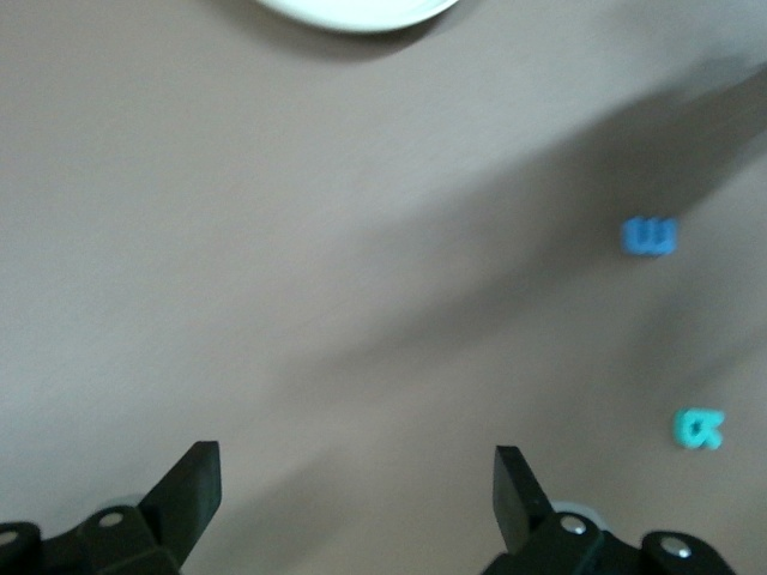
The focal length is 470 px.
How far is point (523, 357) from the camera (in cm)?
30.1
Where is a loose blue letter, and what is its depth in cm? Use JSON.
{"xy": [650, 235], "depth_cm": 31.9}
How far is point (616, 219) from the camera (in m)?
0.32
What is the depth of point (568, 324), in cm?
31.0
